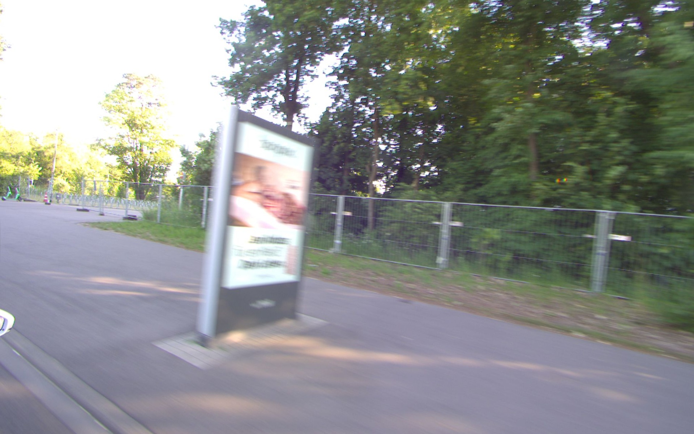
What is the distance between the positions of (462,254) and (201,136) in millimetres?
13697

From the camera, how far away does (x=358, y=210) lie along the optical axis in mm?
17776

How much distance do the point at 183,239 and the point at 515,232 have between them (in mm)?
10538

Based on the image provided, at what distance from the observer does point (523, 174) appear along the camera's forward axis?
35.7 feet

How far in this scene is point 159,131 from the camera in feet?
188

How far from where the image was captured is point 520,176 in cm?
1020

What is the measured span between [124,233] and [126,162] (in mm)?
56207

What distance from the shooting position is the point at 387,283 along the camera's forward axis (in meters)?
7.93

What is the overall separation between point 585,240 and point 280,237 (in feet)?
27.1

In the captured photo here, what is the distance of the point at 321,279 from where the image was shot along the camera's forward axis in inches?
310

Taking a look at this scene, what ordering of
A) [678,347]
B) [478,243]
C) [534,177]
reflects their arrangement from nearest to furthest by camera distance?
[678,347] → [478,243] → [534,177]

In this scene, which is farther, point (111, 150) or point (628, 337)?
point (111, 150)

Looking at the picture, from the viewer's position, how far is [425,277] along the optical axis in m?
8.67

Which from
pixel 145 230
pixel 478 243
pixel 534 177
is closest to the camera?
pixel 478 243

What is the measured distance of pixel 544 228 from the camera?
31.7ft

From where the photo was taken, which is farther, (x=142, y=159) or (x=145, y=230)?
(x=142, y=159)

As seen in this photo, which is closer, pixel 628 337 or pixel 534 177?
pixel 628 337

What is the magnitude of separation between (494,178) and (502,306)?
6.04 metres

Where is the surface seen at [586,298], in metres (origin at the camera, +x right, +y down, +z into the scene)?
(4.87, 1.42, 7.32)

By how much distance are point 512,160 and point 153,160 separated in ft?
210

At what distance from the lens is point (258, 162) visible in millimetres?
3982

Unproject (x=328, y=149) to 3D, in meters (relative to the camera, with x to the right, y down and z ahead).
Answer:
(-0.98, -3.65, 17.46)

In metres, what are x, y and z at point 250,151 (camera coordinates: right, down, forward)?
(-1.06, -0.78, 3.87)
